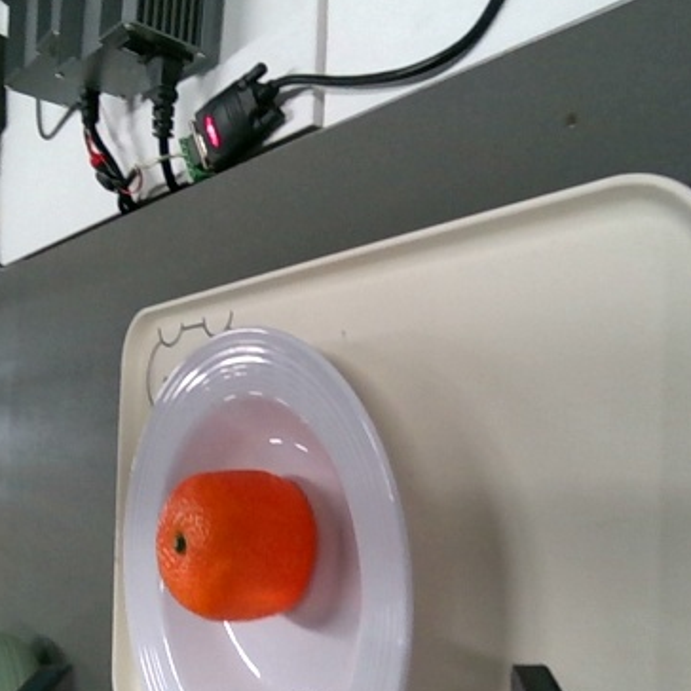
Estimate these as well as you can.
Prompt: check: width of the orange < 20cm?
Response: yes

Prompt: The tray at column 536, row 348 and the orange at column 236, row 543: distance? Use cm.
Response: 14.4cm

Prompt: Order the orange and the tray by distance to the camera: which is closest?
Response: the tray

